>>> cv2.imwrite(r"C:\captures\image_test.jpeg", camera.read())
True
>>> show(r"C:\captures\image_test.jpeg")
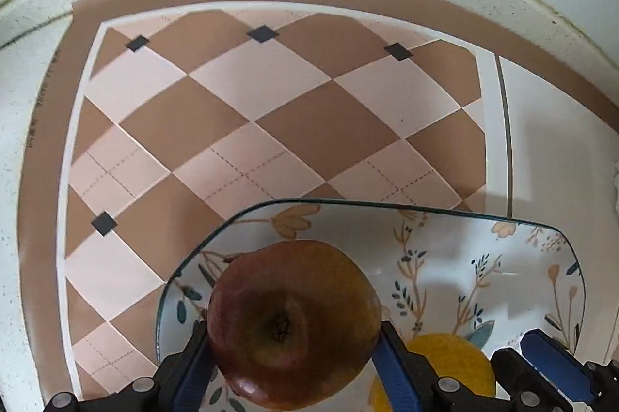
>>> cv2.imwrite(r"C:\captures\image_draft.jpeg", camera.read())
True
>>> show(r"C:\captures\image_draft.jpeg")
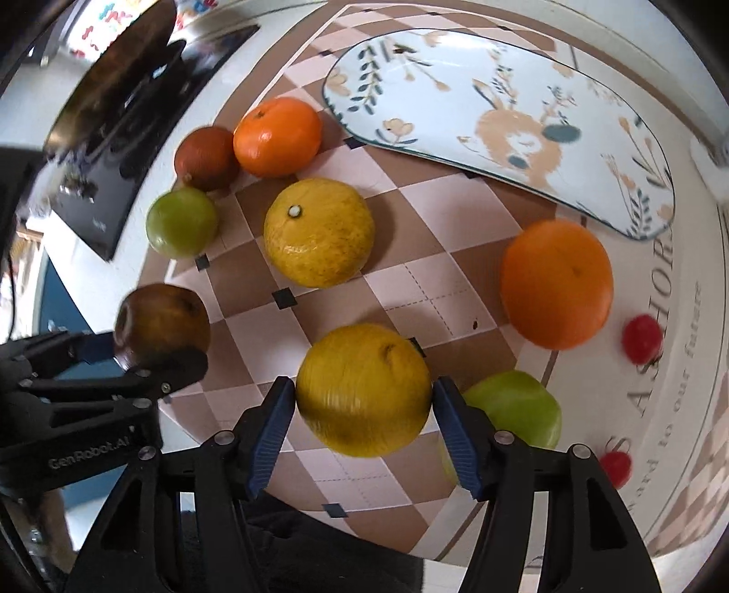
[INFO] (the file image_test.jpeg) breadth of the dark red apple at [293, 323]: 0.059 metres
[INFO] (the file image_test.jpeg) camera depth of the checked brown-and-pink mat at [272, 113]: 0.147 metres
